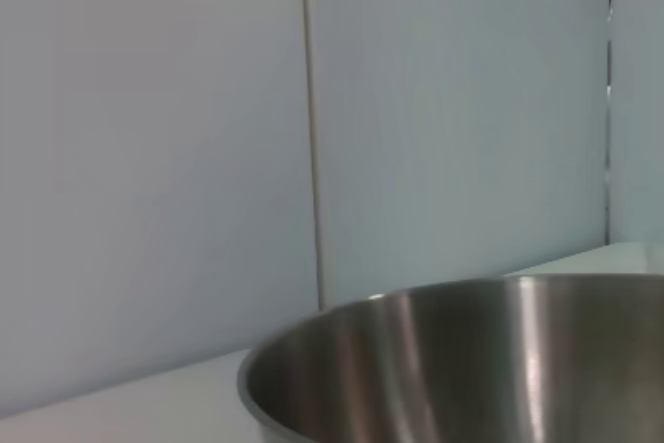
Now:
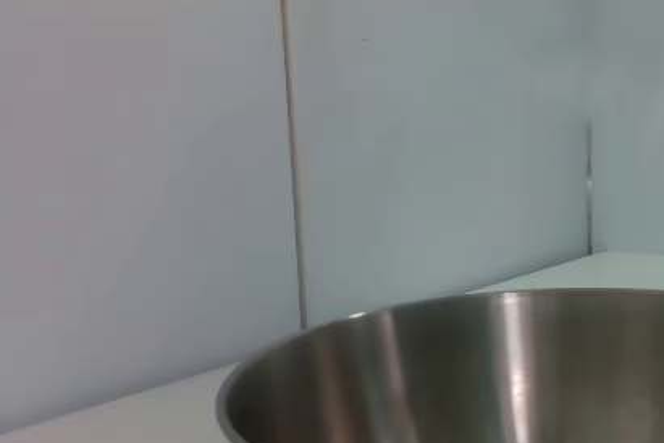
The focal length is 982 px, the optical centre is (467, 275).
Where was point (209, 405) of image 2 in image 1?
[229, 382]
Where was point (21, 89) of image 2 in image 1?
[47, 71]
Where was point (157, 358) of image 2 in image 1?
[178, 337]
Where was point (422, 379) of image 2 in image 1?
[438, 359]
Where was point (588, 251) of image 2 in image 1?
[606, 240]
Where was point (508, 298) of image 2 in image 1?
[524, 282]
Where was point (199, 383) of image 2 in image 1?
[217, 365]
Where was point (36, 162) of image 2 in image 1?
[61, 143]
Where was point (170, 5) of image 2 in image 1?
out of view
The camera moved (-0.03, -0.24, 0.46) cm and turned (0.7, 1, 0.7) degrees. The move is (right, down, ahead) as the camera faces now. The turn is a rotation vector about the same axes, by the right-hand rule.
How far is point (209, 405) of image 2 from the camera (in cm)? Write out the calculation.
Same point in image 1: (229, 382)
Lens distortion: small
Corrected for the turn = (229, 382) rotated by (-0.7, -1, -0.7) degrees = (212, 398)
Parallax in y = 398 - 405 = -7 px, too small to triangulate
Depth by eye ≈ 56.5 cm
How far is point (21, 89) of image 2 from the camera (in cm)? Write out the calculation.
Same point in image 1: (47, 71)
Lens distortion: small
Corrected for the turn = (47, 71) rotated by (-0.7, -1, -0.7) degrees = (25, 87)
Parallax in x = 25 - 21 = 4 px, too small to triangulate
Depth by eye ≈ 52.1 cm
